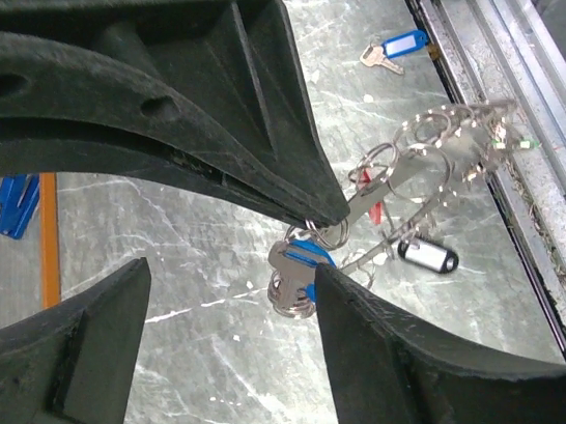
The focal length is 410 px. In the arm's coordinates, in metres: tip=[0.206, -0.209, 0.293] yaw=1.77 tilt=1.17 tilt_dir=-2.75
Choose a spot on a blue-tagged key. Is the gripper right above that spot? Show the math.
Blue-tagged key: at (409, 43)
Going straight down, the gripper lands at: (358, 309)
Gap right in the image ≈ 0.076 m
Gap up in the image ≈ 0.284 m
Image right, in the arm's axes = (cos(yaw), sin(yaw)) = (cos(1.77), sin(1.77)) = (-0.198, 0.980)
Image up, in the arm's axes = (-sin(yaw), cos(yaw)) = (-0.980, -0.198)
Move = gap right × image right + gap up × image up = 0.076 × (-0.198, 0.980) + 0.284 × (-0.980, -0.198) = (-0.293, 0.018) m
Goal = tip + move = (0.206, -0.209) + (-0.293, 0.018) = (-0.087, -0.191) m
Distance to move = √((-0.293)² + 0.018²) = 0.294 m
Lined up (within 0.02 m)? 0.294 ≥ 0.02, so no
